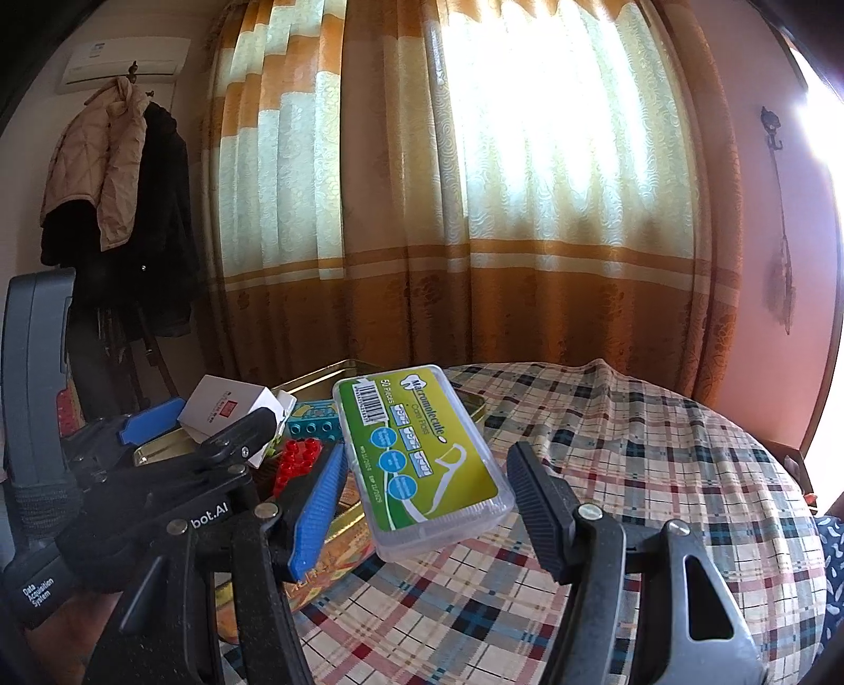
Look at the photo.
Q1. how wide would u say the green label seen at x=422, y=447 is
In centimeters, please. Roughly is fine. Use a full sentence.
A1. Measured across, the green label seen at x=422, y=447 comes to 4 centimeters.

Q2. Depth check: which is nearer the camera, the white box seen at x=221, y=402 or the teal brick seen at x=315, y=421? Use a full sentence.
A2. In this photo, of the white box seen at x=221, y=402 and the teal brick seen at x=315, y=421, the one closer to the camera is the white box.

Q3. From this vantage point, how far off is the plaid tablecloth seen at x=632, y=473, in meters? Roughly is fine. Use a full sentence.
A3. The z-distance from the camera to the plaid tablecloth seen at x=632, y=473 is 0.24 meters.

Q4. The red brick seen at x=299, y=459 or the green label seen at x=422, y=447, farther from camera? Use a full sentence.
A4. When the red brick seen at x=299, y=459 and the green label seen at x=422, y=447 are compared by camera distance, the farther is the red brick.

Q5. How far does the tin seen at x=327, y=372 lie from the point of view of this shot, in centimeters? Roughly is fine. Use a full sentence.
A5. Relative to the camera, the tin seen at x=327, y=372 sits at a depth of 37 centimeters.

